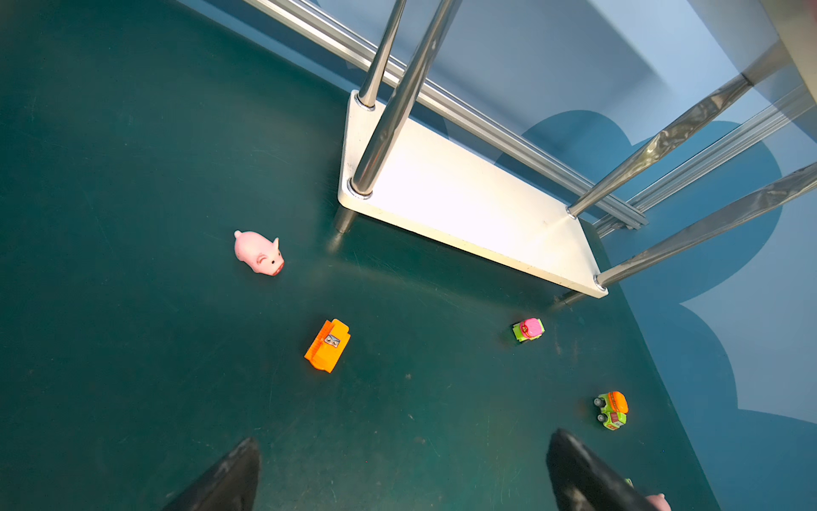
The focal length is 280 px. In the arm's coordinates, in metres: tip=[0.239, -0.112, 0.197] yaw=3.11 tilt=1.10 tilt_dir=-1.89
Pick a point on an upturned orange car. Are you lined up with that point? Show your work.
Upturned orange car: pixel (327, 345)
Spot straight below the gripper: (286, 466)
Error right in the picture ~ 0.013 m
Error up in the picture ~ 0.088 m
Picture right, in the arm's axes = (cos(yaw), sin(yaw)) = (cos(3.11), sin(3.11)) = (-1.000, 0.032)
Picture up, in the arm's axes = (-sin(yaw), cos(yaw)) = (-0.032, -1.000)
Move = error right * picture right + error up * picture up = 0.013 * (-1.000, 0.032) + 0.088 * (-0.032, -1.000) = (-0.016, -0.088) m
Goal = tip + move = (0.239, -0.112) + (-0.016, -0.088) = (0.223, -0.200) m
Length of the move = sqrt((-0.016)**2 + (-0.088)**2) = 0.089 m
Lined up (within 0.02 m)? 0.089 >= 0.02, so no
